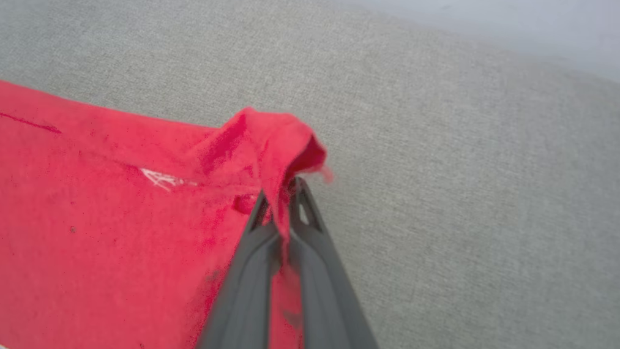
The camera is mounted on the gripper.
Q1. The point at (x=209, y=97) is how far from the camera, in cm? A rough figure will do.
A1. Somewhere near 25 centimeters.

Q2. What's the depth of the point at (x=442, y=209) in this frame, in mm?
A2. It's 224 millimeters away.

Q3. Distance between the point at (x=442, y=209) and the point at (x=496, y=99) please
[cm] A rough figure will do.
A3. My estimate is 12 centimeters.

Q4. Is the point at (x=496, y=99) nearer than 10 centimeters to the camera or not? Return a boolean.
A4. false

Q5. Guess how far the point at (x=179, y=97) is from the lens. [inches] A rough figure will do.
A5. The camera is 10 inches from the point at (x=179, y=97).

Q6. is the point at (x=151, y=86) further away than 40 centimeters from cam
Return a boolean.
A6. false

